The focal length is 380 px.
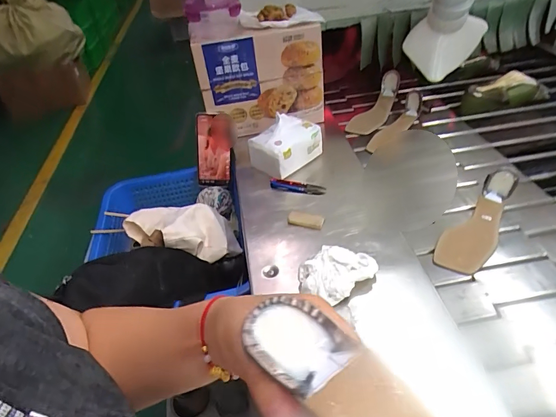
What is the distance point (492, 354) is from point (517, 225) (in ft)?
0.918

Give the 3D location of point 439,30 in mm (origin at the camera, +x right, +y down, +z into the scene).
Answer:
(358, -394, 841)

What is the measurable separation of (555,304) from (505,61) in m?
0.932

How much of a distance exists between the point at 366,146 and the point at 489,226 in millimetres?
346

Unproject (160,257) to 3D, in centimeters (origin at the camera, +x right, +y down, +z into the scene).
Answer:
(-19.7, 8.1, 63.4)

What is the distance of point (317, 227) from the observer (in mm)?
626

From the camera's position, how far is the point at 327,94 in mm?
1143

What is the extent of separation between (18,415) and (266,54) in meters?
0.748

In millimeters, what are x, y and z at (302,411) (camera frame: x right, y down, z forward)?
(11, 93, 173)

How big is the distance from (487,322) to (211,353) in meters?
0.413

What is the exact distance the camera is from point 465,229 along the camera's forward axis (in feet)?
2.164

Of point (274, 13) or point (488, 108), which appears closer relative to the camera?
point (274, 13)

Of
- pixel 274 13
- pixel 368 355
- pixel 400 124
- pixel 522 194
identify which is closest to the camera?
pixel 368 355

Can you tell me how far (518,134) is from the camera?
0.896 meters

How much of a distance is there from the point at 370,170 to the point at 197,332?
0.650 meters

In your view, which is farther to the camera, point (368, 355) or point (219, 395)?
point (219, 395)

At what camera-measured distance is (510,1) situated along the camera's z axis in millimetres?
1047

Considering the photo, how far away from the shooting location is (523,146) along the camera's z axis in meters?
0.874

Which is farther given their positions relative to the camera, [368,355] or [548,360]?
[548,360]

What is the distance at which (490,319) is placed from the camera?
0.518 meters

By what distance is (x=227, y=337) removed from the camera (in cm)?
22.3

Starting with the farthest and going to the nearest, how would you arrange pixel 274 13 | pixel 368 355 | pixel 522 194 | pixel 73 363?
1. pixel 274 13
2. pixel 522 194
3. pixel 73 363
4. pixel 368 355

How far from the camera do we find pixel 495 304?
536 mm
